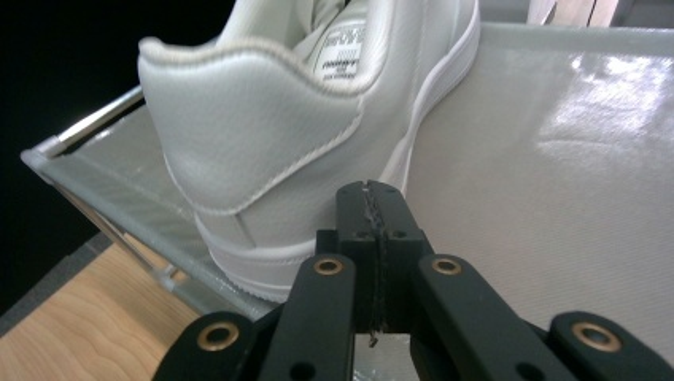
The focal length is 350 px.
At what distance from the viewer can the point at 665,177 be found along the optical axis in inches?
6.16

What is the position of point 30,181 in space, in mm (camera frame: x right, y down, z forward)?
(-840, -26, 944)

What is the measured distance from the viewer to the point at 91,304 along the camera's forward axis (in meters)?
0.389

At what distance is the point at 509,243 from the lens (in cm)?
15.0

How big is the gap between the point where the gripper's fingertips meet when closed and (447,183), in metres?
0.084

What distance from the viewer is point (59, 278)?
1.139 meters

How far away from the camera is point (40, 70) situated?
800 mm

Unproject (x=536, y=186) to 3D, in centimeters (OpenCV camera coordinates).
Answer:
(9.8, -0.2, 16.7)

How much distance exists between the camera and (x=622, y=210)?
151 millimetres

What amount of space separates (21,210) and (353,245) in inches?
48.66

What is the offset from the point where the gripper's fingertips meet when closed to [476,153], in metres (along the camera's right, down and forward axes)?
(0.068, -0.029, 0.076)

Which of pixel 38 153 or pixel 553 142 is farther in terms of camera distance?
pixel 38 153

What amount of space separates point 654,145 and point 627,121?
19 mm

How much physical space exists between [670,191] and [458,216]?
0.091 m

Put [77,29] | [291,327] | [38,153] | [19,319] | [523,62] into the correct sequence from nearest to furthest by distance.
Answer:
[291,327] → [523,62] → [38,153] → [77,29] → [19,319]

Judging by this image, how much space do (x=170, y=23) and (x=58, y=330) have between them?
0.935 m

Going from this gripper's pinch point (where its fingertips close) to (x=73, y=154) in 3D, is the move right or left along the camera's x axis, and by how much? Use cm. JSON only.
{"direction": "left", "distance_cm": 20.4}

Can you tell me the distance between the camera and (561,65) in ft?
0.713

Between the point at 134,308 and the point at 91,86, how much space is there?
784mm

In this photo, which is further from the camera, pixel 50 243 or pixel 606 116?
pixel 50 243

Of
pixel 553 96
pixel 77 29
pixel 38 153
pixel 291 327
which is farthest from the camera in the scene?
pixel 77 29

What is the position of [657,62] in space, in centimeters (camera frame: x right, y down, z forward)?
(18.9, -7.6, 20.2)

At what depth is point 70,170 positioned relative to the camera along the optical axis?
9.29 inches

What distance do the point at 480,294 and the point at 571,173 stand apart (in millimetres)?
138

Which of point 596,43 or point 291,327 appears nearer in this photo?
point 291,327

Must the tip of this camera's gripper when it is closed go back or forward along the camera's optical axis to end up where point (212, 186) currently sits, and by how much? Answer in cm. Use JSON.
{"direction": "back", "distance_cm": 2.1}

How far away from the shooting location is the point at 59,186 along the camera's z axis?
0.236m
